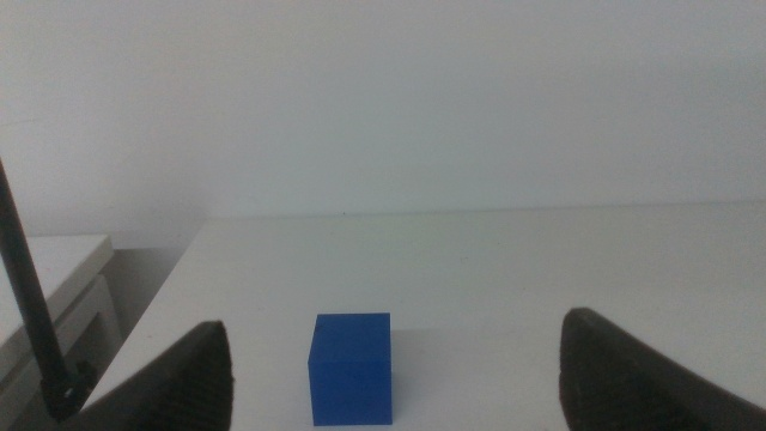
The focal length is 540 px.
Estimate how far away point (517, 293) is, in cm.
48.4
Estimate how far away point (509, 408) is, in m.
0.358
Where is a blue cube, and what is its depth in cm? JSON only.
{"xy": [353, 368], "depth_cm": 32.0}
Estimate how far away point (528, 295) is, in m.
0.482
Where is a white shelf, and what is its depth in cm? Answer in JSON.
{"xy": [54, 287], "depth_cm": 53.1}
